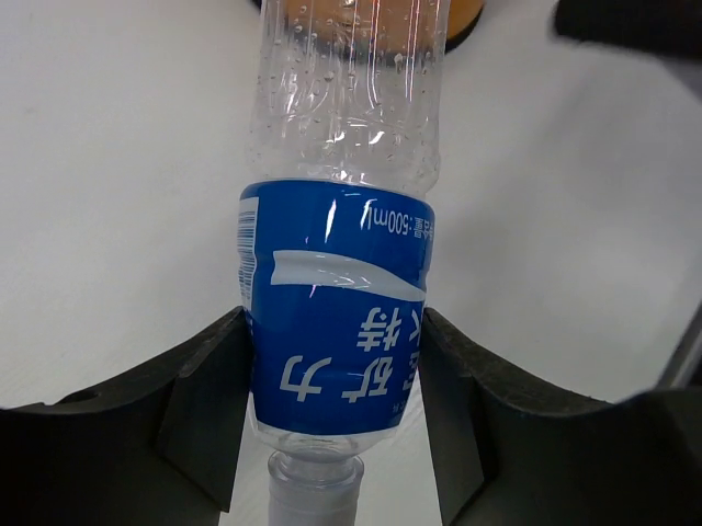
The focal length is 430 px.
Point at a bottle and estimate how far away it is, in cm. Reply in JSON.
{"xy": [337, 219], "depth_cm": 10.7}
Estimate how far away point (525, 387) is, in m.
0.078
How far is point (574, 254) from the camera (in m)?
0.339
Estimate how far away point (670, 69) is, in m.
0.425
